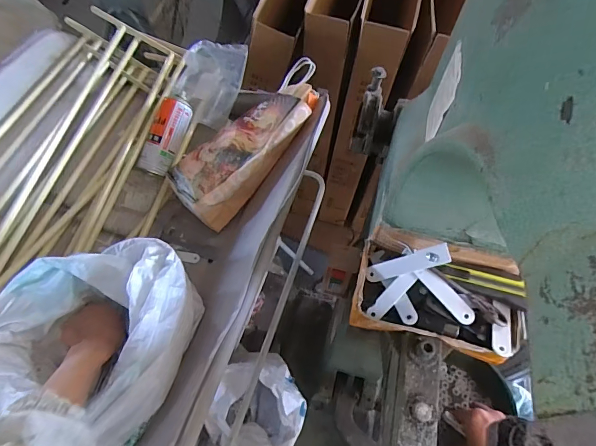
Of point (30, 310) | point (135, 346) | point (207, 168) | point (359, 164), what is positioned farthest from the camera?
point (359, 164)

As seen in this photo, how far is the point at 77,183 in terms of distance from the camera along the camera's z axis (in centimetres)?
77.8

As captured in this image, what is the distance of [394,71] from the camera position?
0.987m

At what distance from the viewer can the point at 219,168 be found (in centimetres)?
70.6

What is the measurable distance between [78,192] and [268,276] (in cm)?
71.4

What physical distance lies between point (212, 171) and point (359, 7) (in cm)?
55.4

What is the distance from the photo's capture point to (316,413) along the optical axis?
115.2cm

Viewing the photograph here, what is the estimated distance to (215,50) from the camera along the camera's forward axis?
0.838 m

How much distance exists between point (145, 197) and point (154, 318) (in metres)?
0.392

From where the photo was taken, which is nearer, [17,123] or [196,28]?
[17,123]

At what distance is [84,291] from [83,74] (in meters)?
0.523

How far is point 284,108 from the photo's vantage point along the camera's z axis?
72.5 cm

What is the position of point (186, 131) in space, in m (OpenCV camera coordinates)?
(-0.238, -0.196, 0.833)

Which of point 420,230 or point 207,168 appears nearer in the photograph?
point 420,230

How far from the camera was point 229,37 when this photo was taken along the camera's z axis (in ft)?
7.229

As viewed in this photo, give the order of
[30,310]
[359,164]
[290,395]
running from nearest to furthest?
[30,310], [290,395], [359,164]

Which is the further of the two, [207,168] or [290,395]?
[290,395]

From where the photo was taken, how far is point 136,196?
81.5cm

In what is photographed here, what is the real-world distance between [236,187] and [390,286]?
1.172 feet

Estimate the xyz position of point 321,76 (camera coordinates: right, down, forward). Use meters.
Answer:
(0.062, -0.390, 1.033)

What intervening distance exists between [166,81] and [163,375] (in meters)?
0.650

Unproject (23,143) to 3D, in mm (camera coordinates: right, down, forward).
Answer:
(-537, -156, 763)

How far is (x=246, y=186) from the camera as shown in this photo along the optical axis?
0.721m
